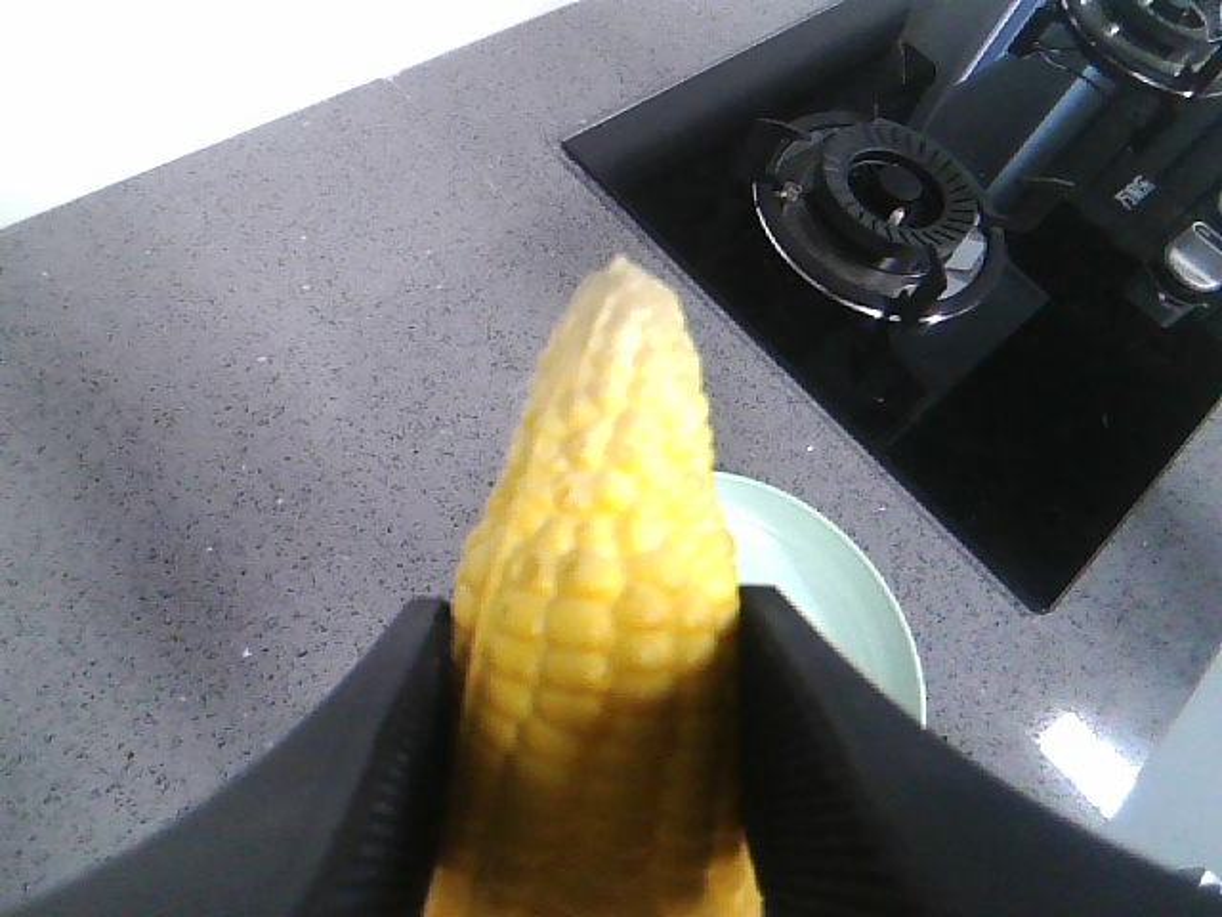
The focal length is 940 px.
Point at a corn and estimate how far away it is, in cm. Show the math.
Pixel: (596, 591)
Endpoints: (457, 587), (736, 587)
Apparent span = 736 - 457 = 279 px
Real span ~ 3.2 cm
Depth = focal length * real span / apparent span = 940 * 3.2 / 279 = 10.8 cm
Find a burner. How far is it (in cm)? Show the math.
Pixel: (871, 211)
Endpoints: (760, 218), (984, 218)
Apparent span = 984 - 760 = 224 px
Real span ~ 14.4 cm
Depth = focal length * real span / apparent span = 940 * 14.4 / 224 = 60.4 cm
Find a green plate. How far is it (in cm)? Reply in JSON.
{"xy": [791, 549], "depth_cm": 48.1}
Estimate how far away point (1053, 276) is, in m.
0.644
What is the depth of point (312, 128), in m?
0.572
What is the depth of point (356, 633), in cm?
42.5
